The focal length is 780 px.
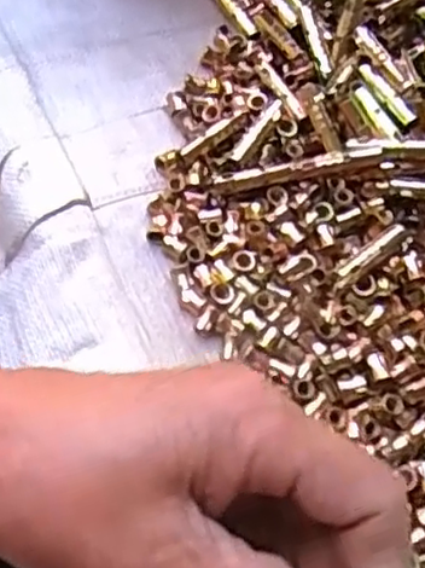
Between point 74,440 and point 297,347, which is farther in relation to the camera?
point 297,347

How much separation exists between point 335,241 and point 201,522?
0.174 meters

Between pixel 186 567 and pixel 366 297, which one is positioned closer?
pixel 186 567

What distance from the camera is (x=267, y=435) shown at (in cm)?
20.8

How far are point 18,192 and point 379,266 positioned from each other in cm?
16.2

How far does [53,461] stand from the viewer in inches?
7.89

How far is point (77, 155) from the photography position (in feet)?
1.174

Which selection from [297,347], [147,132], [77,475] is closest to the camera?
[77,475]

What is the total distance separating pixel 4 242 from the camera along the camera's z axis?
1.141 feet

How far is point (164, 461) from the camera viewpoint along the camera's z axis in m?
0.204

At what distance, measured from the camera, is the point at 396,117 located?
374mm

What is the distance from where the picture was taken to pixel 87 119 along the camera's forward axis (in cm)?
36.9

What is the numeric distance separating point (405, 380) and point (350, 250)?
0.192ft

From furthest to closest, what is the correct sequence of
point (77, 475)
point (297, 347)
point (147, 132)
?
point (147, 132) → point (297, 347) → point (77, 475)

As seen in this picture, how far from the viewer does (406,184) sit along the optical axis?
357mm

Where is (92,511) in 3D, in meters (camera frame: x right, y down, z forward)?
(-0.030, 0.055, 0.199)

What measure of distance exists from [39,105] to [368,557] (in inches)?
9.69

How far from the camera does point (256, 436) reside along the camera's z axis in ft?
0.679

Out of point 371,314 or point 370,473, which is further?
point 371,314

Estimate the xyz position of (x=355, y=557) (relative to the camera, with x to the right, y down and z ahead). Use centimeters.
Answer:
(3.5, 6.8, 21.6)

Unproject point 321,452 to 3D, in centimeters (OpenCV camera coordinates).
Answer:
(2.7, 4.2, 21.0)

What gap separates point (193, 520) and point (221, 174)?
0.600 ft
